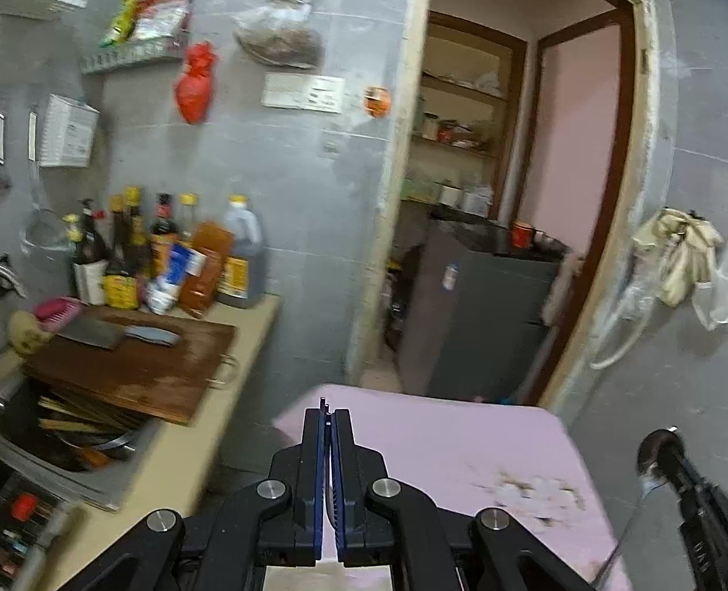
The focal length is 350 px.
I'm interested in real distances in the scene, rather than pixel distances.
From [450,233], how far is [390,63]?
0.860m

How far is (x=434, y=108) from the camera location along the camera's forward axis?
1.913m

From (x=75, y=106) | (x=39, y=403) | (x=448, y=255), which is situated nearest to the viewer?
(x=39, y=403)

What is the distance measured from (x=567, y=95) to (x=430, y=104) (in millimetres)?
847

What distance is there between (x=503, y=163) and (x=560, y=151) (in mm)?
488

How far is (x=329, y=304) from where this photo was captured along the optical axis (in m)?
0.899

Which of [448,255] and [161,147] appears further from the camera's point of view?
[448,255]

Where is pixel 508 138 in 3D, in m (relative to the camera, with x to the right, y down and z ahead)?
(0.869, -0.939, 1.828)

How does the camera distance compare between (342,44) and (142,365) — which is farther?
(342,44)

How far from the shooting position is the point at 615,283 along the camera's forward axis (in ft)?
2.874

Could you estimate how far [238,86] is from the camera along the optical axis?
0.665 meters

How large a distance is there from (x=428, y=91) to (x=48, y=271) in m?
2.088

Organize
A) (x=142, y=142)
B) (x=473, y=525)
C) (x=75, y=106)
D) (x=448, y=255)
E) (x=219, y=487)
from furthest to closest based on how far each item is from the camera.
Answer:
(x=448, y=255), (x=219, y=487), (x=142, y=142), (x=75, y=106), (x=473, y=525)

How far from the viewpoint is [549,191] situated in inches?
60.61

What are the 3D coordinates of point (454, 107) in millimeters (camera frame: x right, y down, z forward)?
(580, -1167, 1913)

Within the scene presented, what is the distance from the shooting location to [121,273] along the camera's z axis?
0.618 metres

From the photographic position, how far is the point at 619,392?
87.2cm

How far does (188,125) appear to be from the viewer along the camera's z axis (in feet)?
2.275

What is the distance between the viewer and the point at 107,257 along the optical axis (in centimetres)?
62.1

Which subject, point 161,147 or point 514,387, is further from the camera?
point 514,387

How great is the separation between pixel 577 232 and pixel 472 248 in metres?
0.523

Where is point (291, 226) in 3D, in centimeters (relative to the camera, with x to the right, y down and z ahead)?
(-16.8, -16.6, 81.0)

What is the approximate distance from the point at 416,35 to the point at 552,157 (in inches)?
47.40
